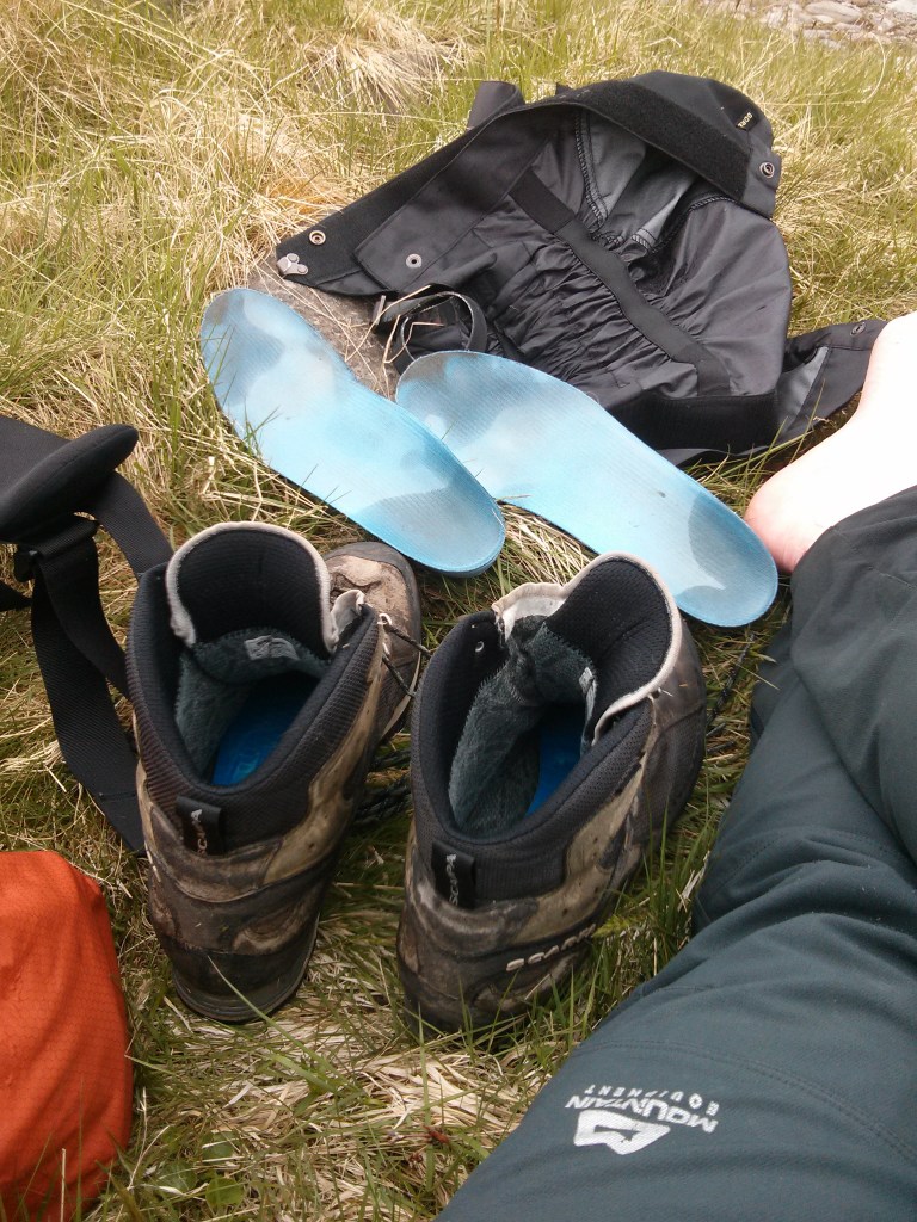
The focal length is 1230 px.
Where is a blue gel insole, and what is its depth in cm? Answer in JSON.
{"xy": [591, 476], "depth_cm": 72.9}
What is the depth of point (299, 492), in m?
0.714
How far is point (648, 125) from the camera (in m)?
0.766
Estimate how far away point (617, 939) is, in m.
0.542
